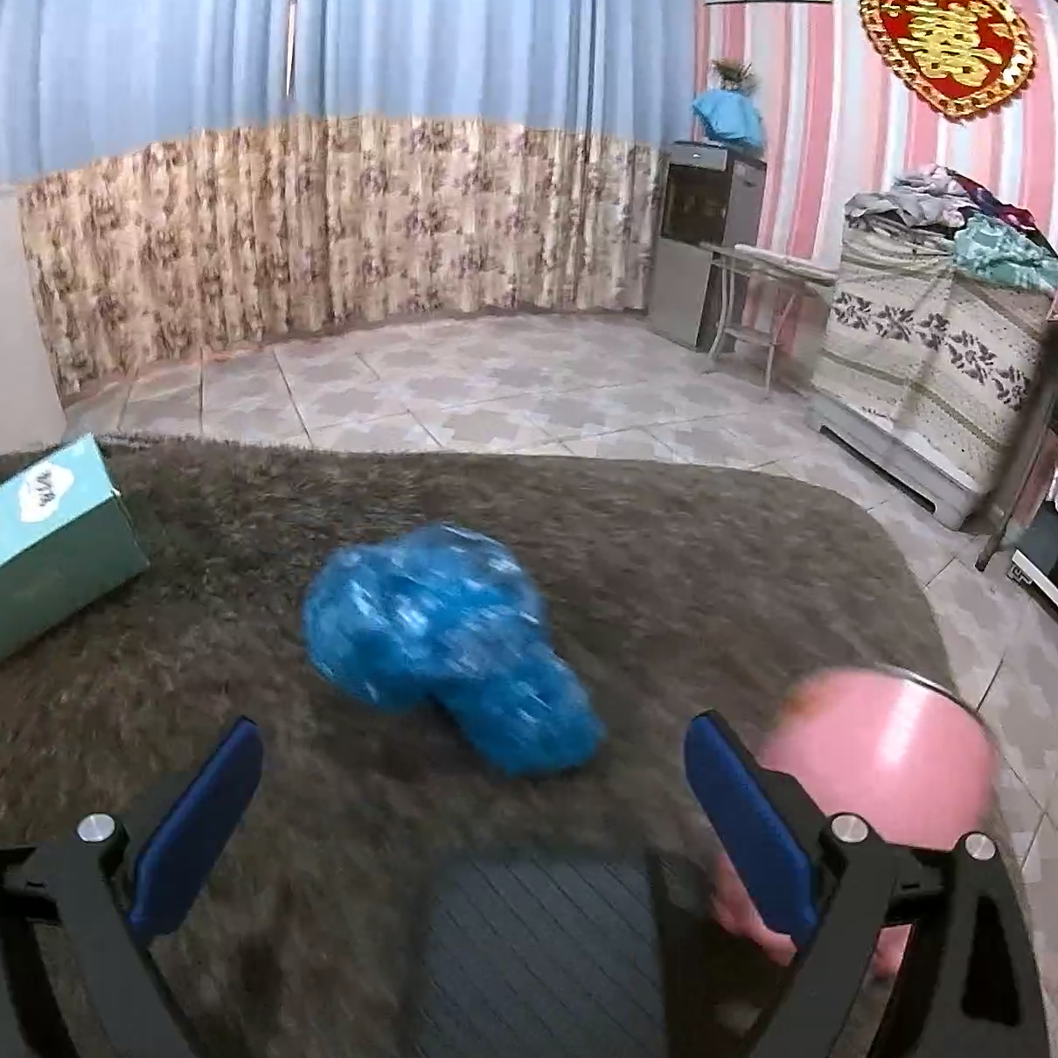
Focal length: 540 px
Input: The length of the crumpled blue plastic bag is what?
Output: ~0.094 m
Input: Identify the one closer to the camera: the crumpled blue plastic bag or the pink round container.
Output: the pink round container
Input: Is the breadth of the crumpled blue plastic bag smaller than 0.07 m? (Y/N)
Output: Y
